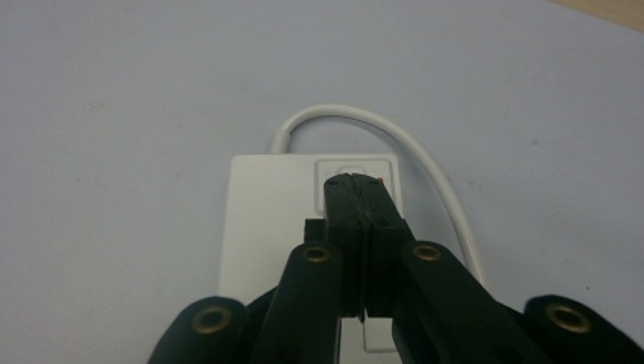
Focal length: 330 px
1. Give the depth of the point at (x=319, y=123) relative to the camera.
Around 20 cm
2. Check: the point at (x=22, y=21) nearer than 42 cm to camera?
Yes
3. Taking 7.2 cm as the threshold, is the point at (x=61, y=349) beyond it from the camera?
Yes
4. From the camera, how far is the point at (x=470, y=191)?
Around 19 cm
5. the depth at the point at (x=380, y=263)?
Around 8 cm
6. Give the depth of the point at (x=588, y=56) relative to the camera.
Around 22 cm
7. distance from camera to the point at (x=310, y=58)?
Around 22 cm
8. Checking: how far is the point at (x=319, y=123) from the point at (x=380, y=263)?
Around 13 cm
